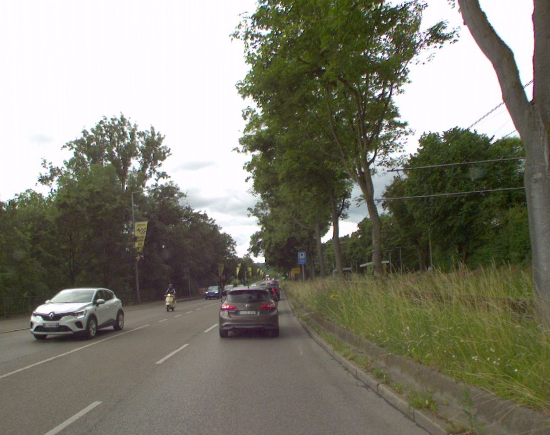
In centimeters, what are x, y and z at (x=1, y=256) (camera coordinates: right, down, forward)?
(-1563, 208, 2334)

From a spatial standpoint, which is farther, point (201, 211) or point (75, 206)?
point (201, 211)

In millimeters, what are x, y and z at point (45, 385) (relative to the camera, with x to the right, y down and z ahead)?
(-3584, 2563, 6218)

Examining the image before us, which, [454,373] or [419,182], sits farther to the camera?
[419,182]

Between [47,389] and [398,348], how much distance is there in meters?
5.42

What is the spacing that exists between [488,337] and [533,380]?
1.49 meters

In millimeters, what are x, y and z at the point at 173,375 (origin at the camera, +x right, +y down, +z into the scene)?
(-1763, 2686, 7216)

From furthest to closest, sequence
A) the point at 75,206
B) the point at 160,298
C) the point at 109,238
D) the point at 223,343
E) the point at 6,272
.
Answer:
the point at 160,298, the point at 109,238, the point at 75,206, the point at 6,272, the point at 223,343

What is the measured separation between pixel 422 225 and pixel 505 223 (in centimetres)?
934

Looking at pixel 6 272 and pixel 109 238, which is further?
pixel 109 238

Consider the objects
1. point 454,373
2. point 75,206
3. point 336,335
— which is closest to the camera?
point 454,373

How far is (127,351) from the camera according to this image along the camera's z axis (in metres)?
9.96

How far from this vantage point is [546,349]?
4.09 metres

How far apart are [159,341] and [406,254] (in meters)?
60.9

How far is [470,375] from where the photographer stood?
4.84m

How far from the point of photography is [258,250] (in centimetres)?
6163

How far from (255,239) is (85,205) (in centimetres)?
3063

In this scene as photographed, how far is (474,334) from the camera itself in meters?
5.35

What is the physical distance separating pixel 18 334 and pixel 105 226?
24.0 m

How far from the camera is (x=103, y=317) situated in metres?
13.4

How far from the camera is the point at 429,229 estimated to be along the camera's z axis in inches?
1879

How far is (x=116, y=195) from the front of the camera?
43.6 meters

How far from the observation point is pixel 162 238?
1900 inches
